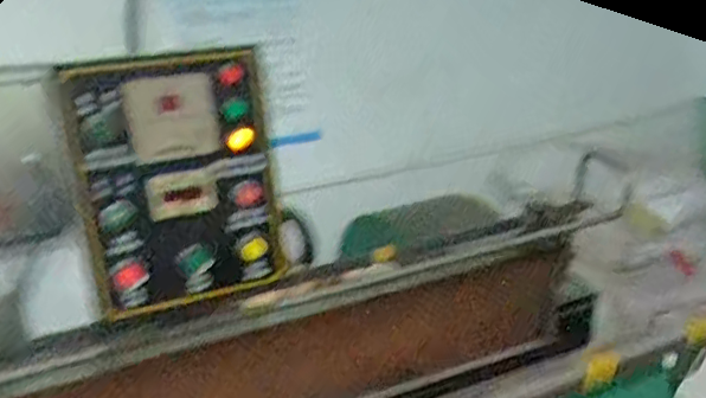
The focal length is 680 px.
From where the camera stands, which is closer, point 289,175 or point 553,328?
point 553,328

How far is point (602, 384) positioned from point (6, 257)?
175.8 cm

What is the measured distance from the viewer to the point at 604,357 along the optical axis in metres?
0.83

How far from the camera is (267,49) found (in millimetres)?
2426

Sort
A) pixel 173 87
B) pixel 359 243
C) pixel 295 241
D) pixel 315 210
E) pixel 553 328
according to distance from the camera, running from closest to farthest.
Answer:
pixel 173 87, pixel 295 241, pixel 553 328, pixel 359 243, pixel 315 210

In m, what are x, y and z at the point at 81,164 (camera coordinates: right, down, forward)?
(-0.249, -0.032, 0.624)

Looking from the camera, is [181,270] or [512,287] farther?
[512,287]

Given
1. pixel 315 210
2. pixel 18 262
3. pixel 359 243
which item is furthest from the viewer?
pixel 315 210

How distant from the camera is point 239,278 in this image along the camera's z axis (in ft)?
2.29

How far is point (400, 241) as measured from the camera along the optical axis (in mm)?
1363

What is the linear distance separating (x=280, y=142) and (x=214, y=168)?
6.646ft

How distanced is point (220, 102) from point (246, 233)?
13.4cm

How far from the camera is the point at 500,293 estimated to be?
1.12 m

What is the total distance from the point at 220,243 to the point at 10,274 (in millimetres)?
1611

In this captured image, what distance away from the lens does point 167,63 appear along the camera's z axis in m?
0.62

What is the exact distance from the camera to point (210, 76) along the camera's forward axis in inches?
25.23

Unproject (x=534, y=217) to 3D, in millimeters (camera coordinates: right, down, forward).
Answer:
(269, 27, 1010)

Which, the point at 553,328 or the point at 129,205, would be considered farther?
the point at 553,328

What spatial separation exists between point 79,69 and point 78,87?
0.02 meters

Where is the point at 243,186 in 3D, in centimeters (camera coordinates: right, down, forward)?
(-11.0, -1.3, 68.7)

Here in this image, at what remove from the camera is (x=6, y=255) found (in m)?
2.00

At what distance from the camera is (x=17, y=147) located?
1.90 m

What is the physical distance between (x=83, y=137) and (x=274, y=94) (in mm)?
2005
